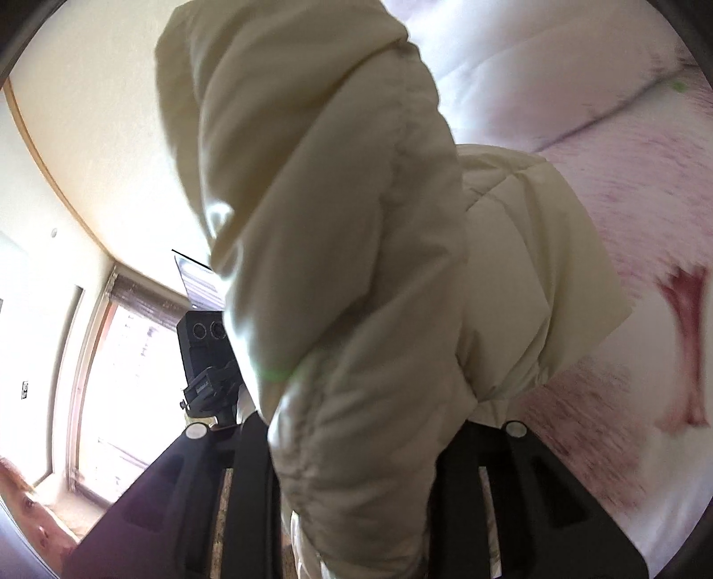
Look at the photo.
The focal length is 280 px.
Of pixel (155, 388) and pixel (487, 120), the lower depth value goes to pixel (487, 120).
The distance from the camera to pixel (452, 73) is twenty centimetres.
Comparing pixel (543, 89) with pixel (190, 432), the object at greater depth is pixel (543, 89).
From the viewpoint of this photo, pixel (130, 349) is two hundred thirty-five centimetres away.
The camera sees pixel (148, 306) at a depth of two hundred six centimetres.
